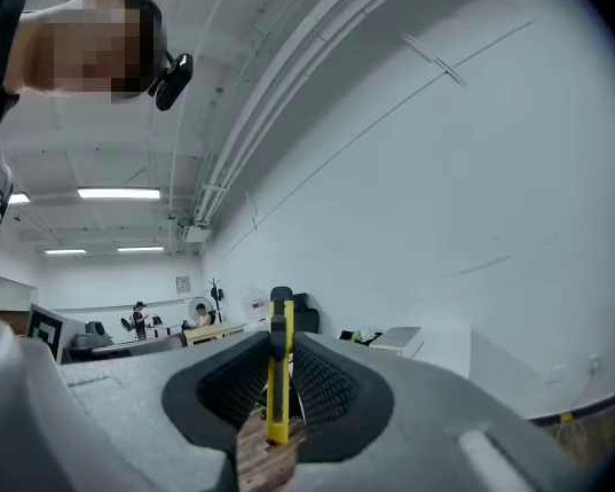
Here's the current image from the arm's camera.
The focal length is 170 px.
Camera distance of point x=289, y=203? Answer: 1.80 metres from the camera.
Could you estimate how far point x=273, y=257 is from the camera? Answer: Estimated at 2.04 metres.
Please estimate how far point x=197, y=141 lies from point x=363, y=192. Answer: Approximately 2.65 metres.
